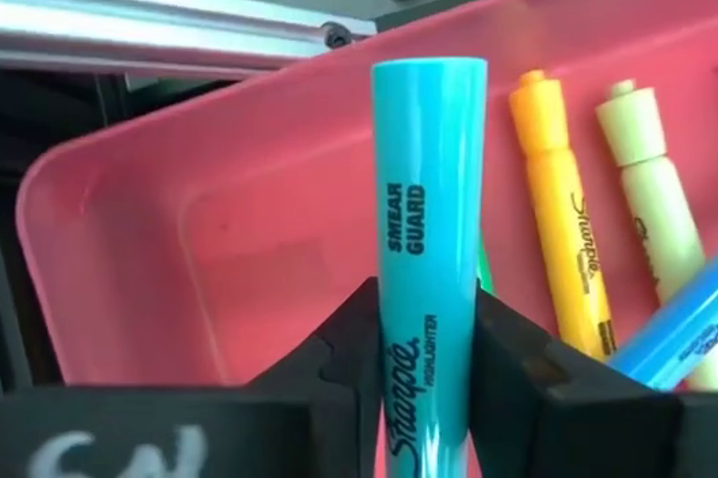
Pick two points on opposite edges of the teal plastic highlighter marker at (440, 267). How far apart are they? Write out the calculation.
Physical span ≈ 1.6 cm
Edge pixels: (379, 267), (477, 267)
Apparent span = 477 - 379 = 98 px
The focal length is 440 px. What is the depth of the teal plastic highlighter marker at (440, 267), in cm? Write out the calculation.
Depth = focal length × physical span / apparent span = 440 × 1.6 / 98 = 7.2 cm
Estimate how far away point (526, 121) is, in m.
0.156
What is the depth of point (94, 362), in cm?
12.5
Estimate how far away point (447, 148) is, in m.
0.064
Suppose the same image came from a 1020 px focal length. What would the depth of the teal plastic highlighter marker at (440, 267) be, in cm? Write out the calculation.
Depth = focal length × physical span / apparent span = 1020 × 1.6 / 98 = 16.7 cm
